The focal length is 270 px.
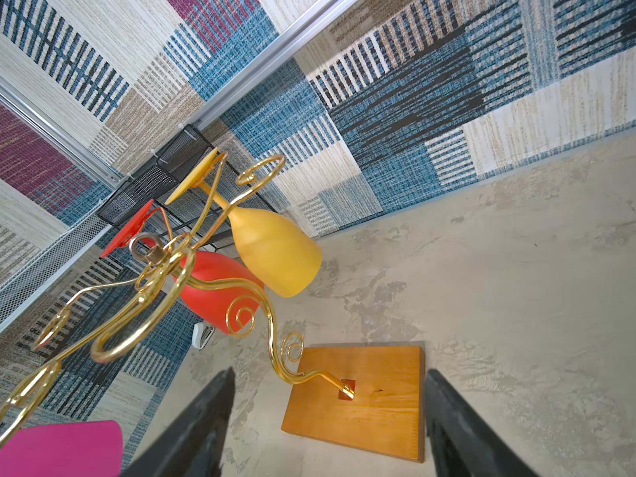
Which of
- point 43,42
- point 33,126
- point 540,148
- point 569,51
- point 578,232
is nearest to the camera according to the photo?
point 578,232

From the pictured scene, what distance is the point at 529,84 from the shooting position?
418mm

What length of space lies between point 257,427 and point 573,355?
46.1 centimetres

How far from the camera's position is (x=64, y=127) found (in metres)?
0.71

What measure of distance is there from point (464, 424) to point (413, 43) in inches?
19.78

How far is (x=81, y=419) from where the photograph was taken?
0.63 metres

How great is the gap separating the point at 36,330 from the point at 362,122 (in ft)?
2.68

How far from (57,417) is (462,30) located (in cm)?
104.6

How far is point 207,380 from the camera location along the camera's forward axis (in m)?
0.64

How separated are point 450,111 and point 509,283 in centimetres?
29.8

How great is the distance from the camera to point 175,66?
0.53m

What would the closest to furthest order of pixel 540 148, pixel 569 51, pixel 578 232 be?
pixel 578 232, pixel 569 51, pixel 540 148

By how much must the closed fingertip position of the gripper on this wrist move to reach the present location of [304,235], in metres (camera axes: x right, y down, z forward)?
(-0.018, -0.053, 0.242)

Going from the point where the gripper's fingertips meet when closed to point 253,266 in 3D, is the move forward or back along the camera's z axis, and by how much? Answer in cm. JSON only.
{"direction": "forward", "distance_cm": 22.2}

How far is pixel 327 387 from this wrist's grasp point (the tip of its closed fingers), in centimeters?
35.6

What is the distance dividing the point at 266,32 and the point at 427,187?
0.42 metres

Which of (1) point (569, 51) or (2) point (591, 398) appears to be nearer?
(2) point (591, 398)

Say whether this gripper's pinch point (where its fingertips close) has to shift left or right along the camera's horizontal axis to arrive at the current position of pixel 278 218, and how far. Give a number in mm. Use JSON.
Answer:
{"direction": "left", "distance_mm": 48}

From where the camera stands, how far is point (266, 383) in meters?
0.52

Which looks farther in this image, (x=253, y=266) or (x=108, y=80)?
(x=108, y=80)

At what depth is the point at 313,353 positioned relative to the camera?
46.7 centimetres

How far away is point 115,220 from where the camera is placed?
0.67 meters

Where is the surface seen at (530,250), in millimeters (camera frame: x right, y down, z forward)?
(307, 16, 374)

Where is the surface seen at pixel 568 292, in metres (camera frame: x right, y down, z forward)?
(0.307, 0.062, 0.317)

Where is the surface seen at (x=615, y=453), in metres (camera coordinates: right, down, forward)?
(0.260, 0.176, 0.226)

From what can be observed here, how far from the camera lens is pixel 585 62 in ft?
1.26

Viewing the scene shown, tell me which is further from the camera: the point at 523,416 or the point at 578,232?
the point at 578,232
